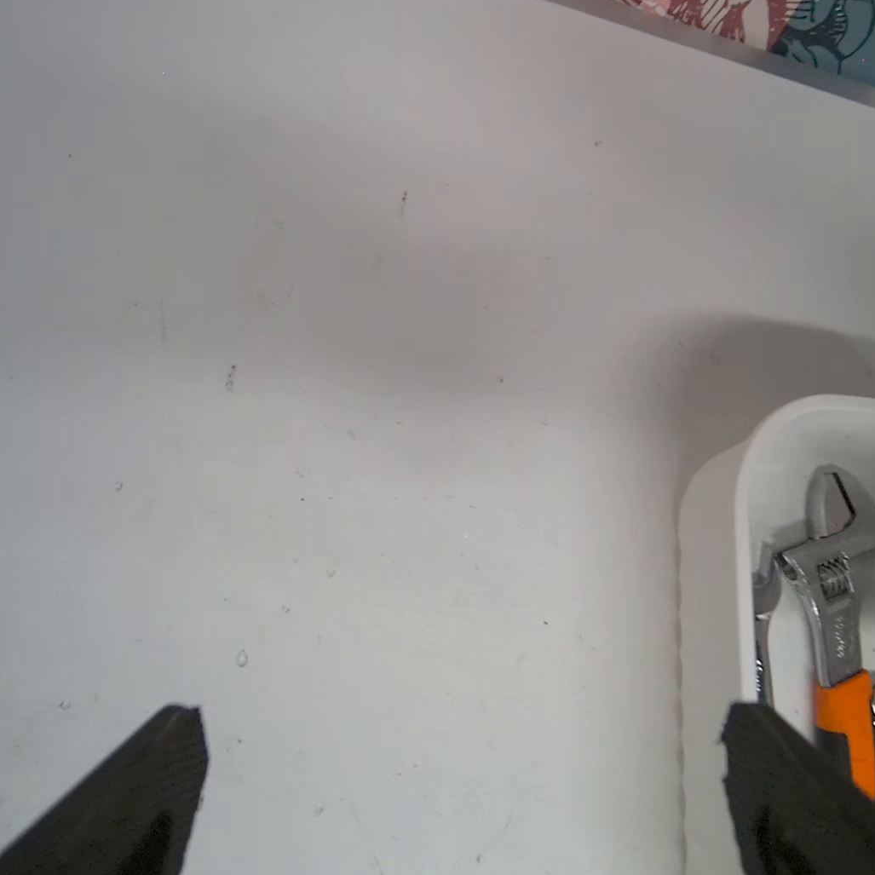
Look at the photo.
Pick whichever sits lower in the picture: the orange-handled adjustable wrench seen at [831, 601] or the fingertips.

The fingertips

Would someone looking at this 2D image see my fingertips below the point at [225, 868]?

No

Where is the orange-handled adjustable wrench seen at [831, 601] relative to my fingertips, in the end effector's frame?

Right 17.3 centimetres, down 11.4 centimetres, forward 14.0 centimetres

